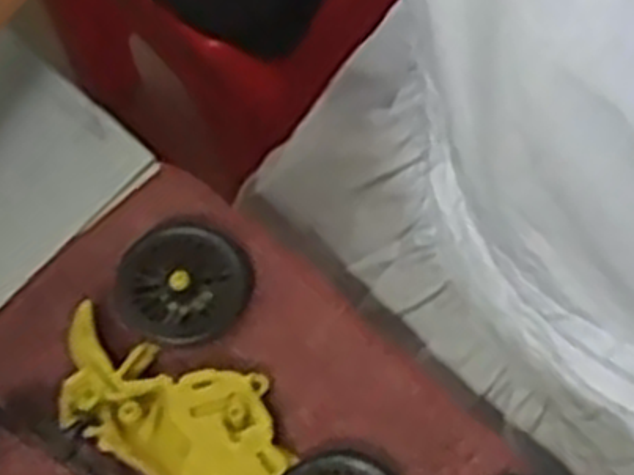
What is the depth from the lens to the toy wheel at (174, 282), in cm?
35.4
